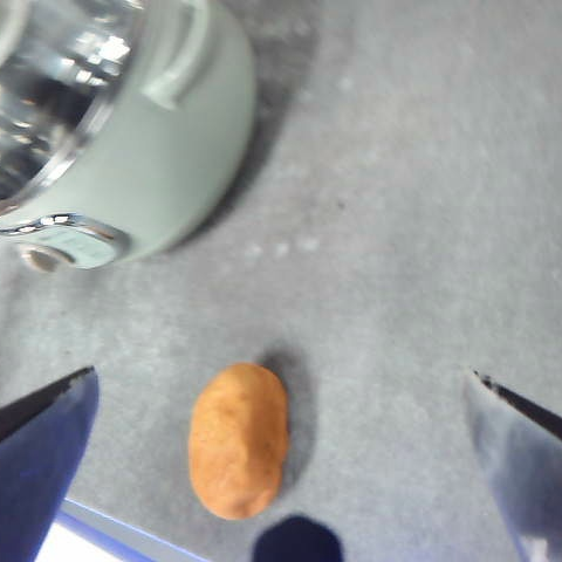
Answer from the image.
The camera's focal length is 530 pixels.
Input: To group a napkin with the pot at (101,130), which side of the photo, left or right, should it be placed on?
Output: Left.
Input: If each half of the frame held a separate inventory, which half's inventory, right or left, would be missing the pot at (101,130)?
Output: Right.
